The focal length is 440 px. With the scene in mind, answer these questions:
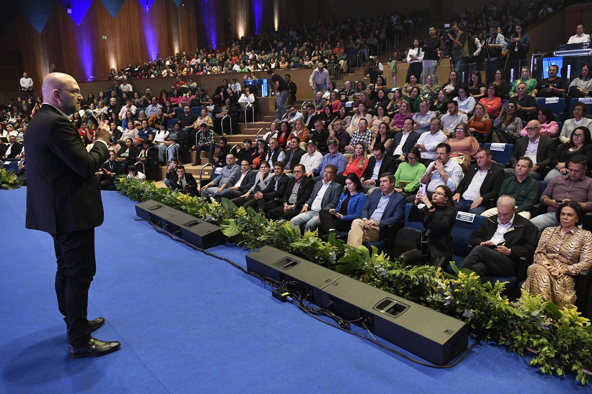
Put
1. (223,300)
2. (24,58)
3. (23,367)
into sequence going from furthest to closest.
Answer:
(24,58) → (223,300) → (23,367)

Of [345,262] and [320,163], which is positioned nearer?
[345,262]

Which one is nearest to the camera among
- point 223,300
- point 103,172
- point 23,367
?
point 23,367

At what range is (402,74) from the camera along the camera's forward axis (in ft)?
32.6

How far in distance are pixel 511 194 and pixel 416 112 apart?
343cm

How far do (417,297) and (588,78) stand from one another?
18.0 ft

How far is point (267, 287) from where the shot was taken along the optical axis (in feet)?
12.3

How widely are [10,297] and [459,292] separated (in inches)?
135

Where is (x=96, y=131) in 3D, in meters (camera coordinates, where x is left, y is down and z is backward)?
(1.16, -0.38, -2.57)

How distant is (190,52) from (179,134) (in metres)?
10.5

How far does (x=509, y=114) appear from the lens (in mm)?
6152

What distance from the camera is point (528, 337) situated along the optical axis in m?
2.67

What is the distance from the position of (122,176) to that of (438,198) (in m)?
5.91

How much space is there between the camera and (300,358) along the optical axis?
270 cm

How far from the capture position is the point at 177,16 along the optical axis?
1912cm

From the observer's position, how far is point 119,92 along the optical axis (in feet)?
46.6

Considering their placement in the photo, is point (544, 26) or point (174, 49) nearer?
point (544, 26)

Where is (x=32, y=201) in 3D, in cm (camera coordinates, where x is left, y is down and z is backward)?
(144, 2, -241)

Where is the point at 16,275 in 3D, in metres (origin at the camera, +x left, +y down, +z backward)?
(2.53, 0.71, -4.02)

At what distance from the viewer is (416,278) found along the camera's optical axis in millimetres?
3119

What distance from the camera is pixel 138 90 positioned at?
1505 centimetres

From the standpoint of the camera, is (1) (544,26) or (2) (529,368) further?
(1) (544,26)

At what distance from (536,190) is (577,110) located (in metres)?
1.78
